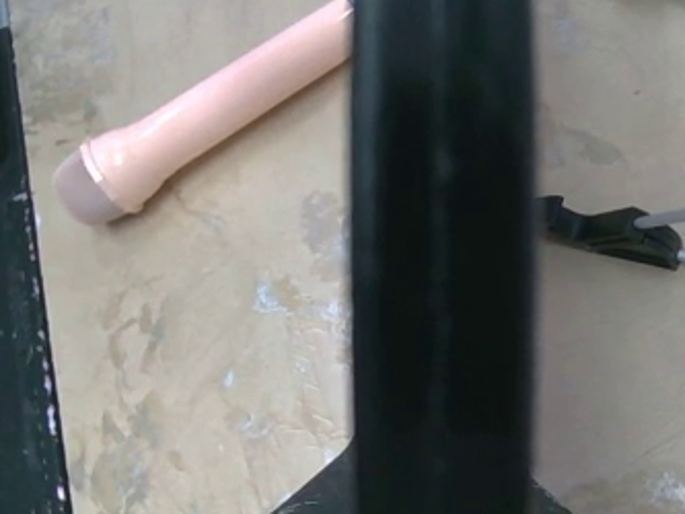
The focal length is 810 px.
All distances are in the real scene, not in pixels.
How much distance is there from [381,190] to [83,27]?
0.622 meters

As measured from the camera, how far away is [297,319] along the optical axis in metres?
0.426

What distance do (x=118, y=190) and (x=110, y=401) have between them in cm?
11.9

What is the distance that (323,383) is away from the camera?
403 millimetres

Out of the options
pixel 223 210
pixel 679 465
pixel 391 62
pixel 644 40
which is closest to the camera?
pixel 391 62

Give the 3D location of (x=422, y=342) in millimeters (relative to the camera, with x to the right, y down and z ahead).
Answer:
(5, 5, 46)

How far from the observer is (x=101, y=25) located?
23.97 inches

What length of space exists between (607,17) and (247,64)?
0.653 feet

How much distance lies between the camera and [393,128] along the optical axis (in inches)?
1.85

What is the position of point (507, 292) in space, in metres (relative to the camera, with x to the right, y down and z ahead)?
(0.010, 0.002, 0.046)

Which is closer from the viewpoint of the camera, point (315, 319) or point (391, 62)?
point (391, 62)

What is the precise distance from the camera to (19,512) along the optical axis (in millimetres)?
454

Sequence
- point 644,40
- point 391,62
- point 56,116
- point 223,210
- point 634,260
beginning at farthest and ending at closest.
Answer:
point 56,116 > point 223,210 > point 644,40 > point 634,260 > point 391,62

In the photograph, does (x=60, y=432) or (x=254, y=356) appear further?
(x=60, y=432)

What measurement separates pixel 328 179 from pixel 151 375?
0.145 meters

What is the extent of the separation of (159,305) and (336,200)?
0.390ft

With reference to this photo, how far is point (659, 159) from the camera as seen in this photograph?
0.372 metres

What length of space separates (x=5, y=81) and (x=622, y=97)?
1.483 feet

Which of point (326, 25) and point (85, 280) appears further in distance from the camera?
point (85, 280)

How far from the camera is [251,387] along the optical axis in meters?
0.422

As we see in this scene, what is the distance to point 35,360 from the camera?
0.498 m

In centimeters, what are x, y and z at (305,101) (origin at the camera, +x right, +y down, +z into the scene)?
(-2.1, -9.1, 48.7)

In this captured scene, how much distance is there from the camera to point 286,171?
1.546 ft
